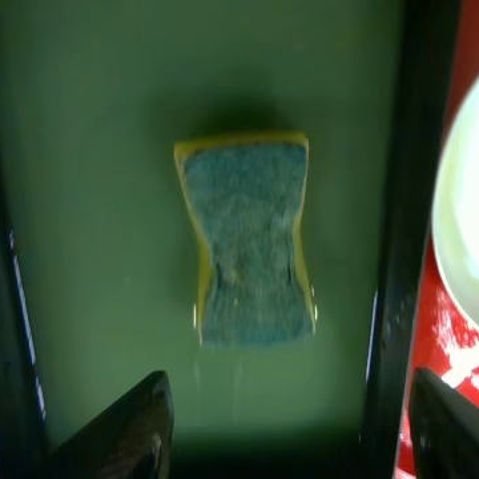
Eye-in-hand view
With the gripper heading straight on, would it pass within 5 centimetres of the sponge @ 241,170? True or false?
true
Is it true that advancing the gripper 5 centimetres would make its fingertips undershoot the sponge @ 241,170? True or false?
true
